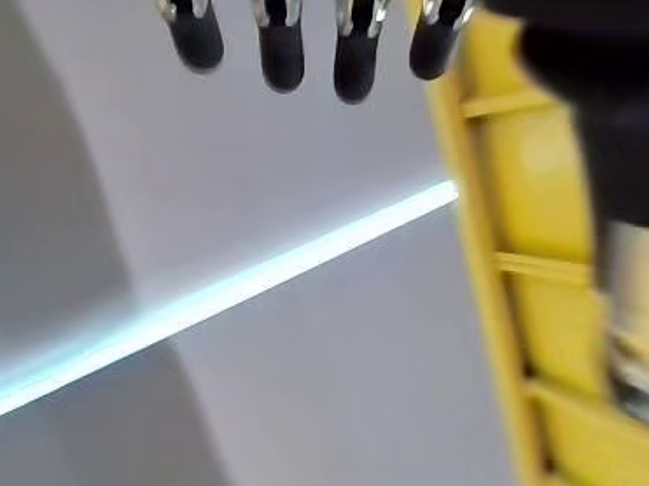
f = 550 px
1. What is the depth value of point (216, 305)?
31 in
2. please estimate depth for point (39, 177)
27 in
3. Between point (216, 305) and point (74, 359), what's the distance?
8 in
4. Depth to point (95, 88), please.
28 in
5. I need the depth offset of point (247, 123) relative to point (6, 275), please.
5 in
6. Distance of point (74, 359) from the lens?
28 in
